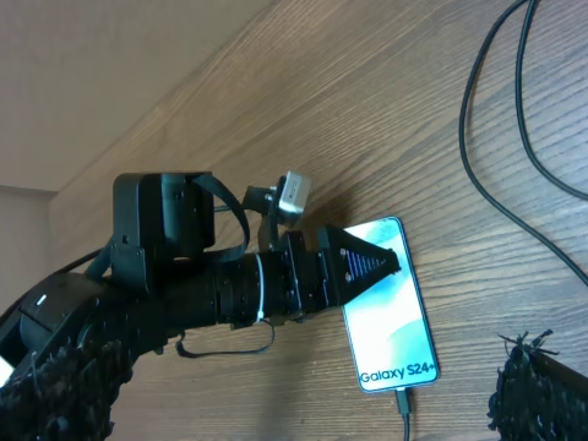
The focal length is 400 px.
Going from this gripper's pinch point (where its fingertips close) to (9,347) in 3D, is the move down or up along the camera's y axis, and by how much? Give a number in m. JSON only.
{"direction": "down", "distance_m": 0.045}

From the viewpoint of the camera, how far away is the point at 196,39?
57.6 centimetres

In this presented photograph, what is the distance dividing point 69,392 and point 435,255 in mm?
343

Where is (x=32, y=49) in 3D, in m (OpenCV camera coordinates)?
(-0.348, -0.228, 0.542)

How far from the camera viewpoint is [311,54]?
0.48 metres

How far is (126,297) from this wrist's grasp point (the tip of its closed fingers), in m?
0.20

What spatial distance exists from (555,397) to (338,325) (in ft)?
1.22

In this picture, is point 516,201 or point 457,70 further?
point 457,70

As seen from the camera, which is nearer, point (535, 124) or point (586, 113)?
point (586, 113)

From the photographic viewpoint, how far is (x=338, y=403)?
0.43 m

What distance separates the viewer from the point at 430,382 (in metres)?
0.36

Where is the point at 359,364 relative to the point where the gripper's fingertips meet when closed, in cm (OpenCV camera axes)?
(6.3, 11.3, 31.0)

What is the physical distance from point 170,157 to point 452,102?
1.509 ft

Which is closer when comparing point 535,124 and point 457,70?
point 535,124

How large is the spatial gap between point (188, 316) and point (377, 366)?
7.88 inches

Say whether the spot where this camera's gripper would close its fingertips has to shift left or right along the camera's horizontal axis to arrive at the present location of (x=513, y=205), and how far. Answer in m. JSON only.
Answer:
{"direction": "right", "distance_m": 0.183}

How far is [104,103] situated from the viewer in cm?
67.8

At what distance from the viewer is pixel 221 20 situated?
0.55 metres

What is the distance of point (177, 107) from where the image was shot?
66.1 centimetres

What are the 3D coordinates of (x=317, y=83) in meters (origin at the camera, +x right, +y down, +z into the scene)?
(0.029, -0.163, 0.472)

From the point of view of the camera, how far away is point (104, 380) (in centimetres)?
9.0

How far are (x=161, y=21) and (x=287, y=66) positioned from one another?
0.18m

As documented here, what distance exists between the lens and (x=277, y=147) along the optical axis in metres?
0.51

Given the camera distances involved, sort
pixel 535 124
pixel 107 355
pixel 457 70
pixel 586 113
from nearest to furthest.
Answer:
pixel 107 355 → pixel 586 113 → pixel 535 124 → pixel 457 70

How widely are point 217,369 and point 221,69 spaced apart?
0.43 metres

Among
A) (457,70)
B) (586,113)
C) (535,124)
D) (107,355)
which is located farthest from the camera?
(457,70)

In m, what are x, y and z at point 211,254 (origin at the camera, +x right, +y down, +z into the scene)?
(-0.067, 0.028, 0.330)
